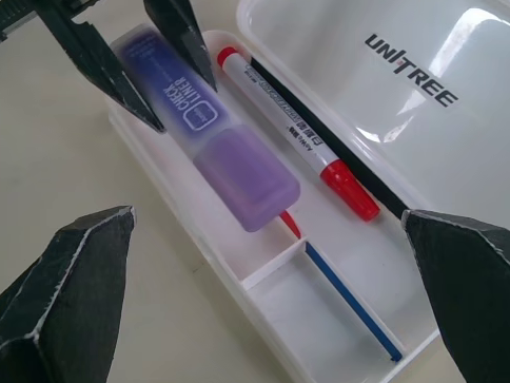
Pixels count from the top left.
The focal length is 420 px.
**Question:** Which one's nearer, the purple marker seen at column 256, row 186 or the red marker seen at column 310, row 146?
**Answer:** Should be the purple marker.

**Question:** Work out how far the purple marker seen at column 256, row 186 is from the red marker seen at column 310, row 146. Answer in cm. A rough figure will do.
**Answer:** Approximately 7cm.

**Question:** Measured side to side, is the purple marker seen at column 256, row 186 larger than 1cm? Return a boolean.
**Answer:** True

